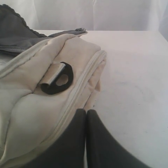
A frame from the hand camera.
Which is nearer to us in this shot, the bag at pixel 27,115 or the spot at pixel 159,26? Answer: bag at pixel 27,115
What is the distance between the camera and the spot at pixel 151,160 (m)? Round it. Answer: 0.26
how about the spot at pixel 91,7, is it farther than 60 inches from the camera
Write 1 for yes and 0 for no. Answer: 0
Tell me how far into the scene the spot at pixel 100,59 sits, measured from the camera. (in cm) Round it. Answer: 26
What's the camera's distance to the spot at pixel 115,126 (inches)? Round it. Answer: 12
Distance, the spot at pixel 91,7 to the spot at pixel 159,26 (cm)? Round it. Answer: 31
